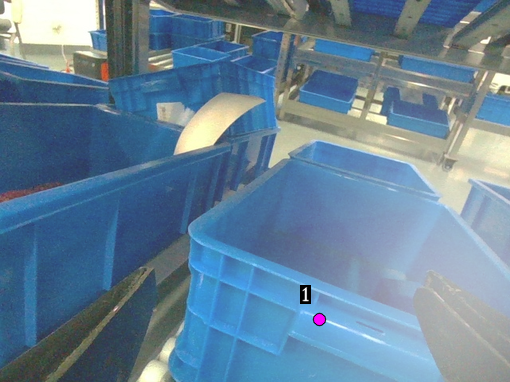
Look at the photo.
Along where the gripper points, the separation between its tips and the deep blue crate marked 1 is 3in.
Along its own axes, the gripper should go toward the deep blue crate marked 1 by 1in right and 5in down.
